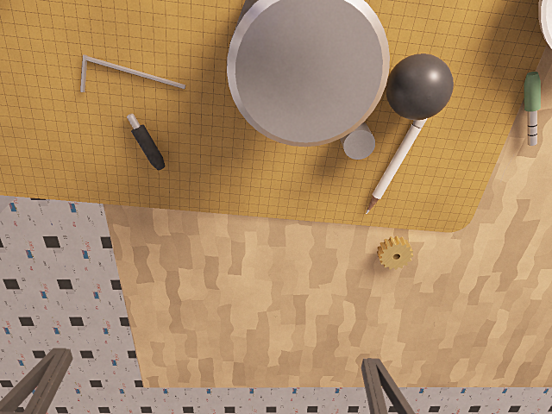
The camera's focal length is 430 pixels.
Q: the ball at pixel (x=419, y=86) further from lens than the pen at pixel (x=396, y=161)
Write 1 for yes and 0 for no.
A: 0
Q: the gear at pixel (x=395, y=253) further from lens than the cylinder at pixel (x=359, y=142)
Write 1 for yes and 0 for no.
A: 1
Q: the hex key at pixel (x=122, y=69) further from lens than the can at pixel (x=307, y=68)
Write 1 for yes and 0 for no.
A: 1
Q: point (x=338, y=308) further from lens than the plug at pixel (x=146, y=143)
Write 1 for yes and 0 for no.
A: 1
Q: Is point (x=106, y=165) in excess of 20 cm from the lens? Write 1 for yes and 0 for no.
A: 1
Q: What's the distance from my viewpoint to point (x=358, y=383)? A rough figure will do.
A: around 19 in
